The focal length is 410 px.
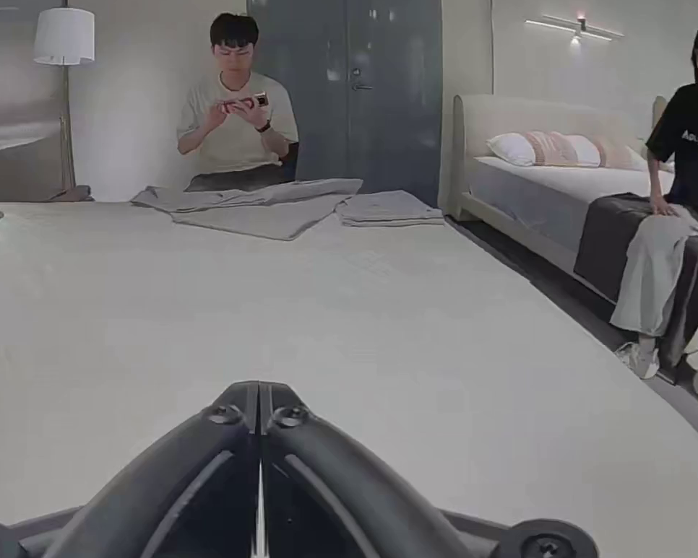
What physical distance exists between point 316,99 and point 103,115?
1571 mm

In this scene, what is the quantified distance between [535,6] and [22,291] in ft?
12.24

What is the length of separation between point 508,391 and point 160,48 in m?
2.92

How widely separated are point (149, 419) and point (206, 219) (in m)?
0.75

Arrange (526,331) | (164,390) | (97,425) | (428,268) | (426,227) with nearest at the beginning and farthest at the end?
(97,425), (164,390), (526,331), (428,268), (426,227)

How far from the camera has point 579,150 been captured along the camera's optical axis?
2.61 m

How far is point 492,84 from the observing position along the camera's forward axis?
289.3cm

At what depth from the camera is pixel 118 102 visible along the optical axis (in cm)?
238.9

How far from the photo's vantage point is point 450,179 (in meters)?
3.10

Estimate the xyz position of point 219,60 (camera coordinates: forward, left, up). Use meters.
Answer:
(1.417, 0.500, 0.870)

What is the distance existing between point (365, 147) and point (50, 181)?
7.395ft

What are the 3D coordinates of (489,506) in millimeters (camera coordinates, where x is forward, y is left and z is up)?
(341, -137, -213)

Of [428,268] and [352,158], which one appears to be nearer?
[428,268]

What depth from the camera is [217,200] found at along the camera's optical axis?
1.21 m

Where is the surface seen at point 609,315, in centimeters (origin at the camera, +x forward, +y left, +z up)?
(161.4, -115.1, -20.2)

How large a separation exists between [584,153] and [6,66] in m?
3.81

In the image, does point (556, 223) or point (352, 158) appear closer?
point (556, 223)

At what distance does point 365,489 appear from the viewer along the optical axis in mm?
73

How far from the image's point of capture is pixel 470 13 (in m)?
2.64

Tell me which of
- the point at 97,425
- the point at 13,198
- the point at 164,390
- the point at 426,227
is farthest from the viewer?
the point at 13,198

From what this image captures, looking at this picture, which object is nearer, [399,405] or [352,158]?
[399,405]

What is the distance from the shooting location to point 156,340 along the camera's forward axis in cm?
54.3

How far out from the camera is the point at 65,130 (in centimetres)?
227.7
